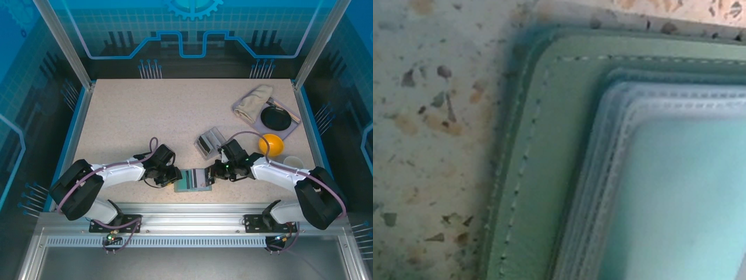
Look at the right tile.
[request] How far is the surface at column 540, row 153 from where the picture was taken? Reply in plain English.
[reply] The distance from the camera to the surface at column 540, row 153 is 8 cm.
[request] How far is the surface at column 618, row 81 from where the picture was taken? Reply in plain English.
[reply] The distance from the camera to the surface at column 618, row 81 is 8 cm.
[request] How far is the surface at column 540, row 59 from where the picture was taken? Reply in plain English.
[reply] The distance from the camera to the surface at column 540, row 59 is 8 cm.
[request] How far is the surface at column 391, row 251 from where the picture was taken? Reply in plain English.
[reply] The distance from the camera to the surface at column 391, row 251 is 8 cm.
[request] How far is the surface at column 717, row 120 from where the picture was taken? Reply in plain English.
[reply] The distance from the camera to the surface at column 717, row 120 is 9 cm.
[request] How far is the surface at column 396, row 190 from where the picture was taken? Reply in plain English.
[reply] The distance from the camera to the surface at column 396, row 190 is 8 cm.
